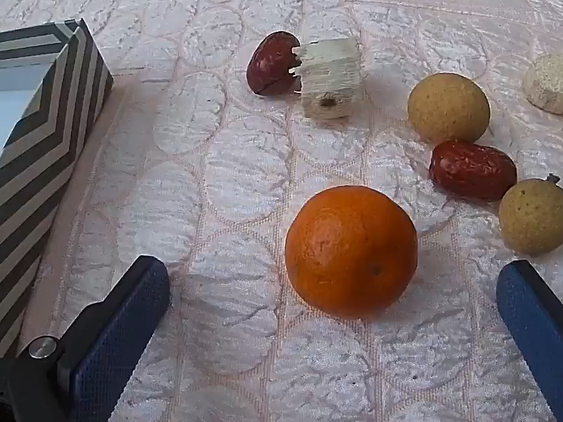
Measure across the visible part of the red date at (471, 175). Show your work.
True size ≈ 1.7 cm
Opposite edges: (467, 197), (479, 145)
Apparent size = √((479 − 467)² + (197 − 145)²) = 53 px
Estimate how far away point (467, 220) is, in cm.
12.4
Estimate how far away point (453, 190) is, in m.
0.12
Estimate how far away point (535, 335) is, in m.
0.08
